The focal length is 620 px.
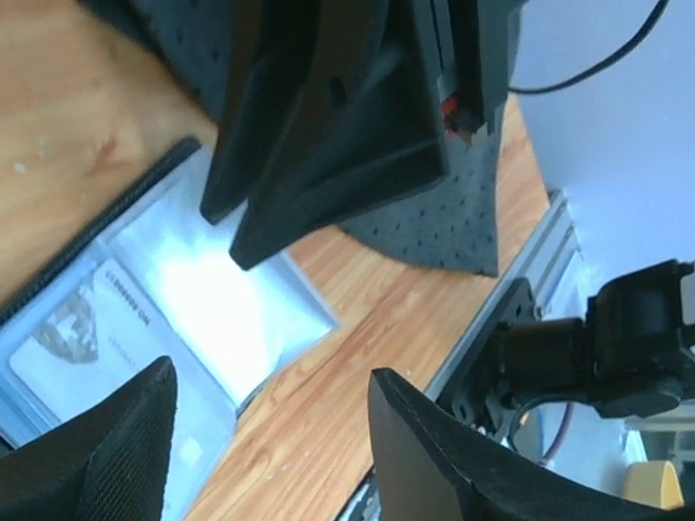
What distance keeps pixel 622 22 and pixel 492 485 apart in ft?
2.226

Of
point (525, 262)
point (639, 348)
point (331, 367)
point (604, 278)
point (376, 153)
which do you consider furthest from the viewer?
point (604, 278)

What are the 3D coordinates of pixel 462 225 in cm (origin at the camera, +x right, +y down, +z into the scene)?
(8.3, -2.5, 47.0)

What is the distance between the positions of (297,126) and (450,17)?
0.166ft

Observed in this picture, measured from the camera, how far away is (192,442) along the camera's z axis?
0.228 metres

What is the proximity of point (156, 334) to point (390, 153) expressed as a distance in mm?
107

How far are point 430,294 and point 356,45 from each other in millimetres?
288

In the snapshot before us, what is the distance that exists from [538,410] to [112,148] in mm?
426

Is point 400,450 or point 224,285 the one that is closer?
point 400,450

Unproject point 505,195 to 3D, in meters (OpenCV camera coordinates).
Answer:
(0.140, -0.058, 0.581)

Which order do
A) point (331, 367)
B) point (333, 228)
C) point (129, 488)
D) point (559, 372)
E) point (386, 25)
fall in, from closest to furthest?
point (129, 488), point (386, 25), point (331, 367), point (333, 228), point (559, 372)

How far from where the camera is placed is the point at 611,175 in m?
0.718

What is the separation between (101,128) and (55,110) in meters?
0.019

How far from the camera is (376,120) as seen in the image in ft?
0.647

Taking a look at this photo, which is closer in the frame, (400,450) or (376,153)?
(400,450)

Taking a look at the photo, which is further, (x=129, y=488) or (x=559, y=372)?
(x=559, y=372)

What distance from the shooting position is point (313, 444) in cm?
30.5

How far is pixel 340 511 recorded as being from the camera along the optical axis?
1.027 ft

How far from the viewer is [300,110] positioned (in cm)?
18.3

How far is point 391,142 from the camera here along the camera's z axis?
203mm

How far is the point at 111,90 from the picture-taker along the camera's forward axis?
24.3 cm

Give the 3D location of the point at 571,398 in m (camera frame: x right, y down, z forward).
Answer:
(0.157, 0.099, 0.452)

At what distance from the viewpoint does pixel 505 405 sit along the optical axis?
0.474 metres
